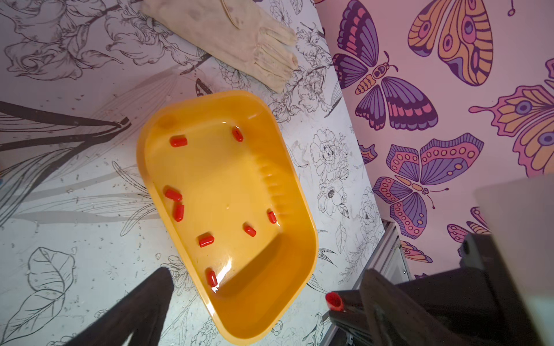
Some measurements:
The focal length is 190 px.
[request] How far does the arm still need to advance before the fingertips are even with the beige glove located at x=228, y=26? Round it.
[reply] 30 centimeters.
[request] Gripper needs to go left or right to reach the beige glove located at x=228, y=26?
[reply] Left.
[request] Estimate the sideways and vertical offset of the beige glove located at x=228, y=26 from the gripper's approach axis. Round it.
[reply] Left: 6 centimeters and up: 14 centimeters.
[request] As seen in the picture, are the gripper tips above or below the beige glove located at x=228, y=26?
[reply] Below.
